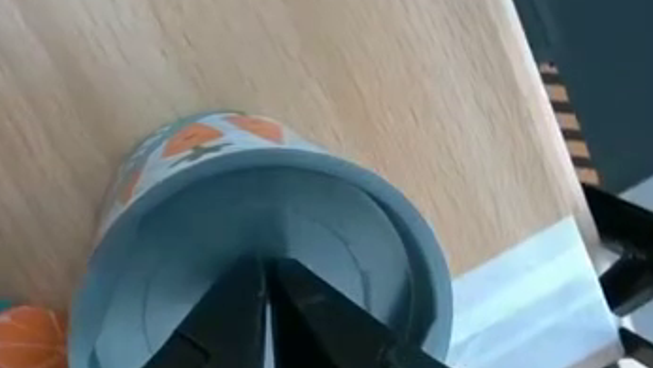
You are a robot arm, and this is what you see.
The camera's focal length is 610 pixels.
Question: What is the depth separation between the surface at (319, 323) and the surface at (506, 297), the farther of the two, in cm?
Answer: 10.6cm.

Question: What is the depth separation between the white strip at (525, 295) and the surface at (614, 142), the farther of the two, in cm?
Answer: 105.6cm.

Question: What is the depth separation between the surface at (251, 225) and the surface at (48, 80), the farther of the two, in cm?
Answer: 2.8cm.

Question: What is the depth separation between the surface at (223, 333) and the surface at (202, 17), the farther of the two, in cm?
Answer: 7.2cm.

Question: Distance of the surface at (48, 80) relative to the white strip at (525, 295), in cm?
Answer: 14.3cm.

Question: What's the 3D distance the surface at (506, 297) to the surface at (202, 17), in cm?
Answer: 11.5cm.

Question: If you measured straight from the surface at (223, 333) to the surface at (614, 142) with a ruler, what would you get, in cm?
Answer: 128.9cm.

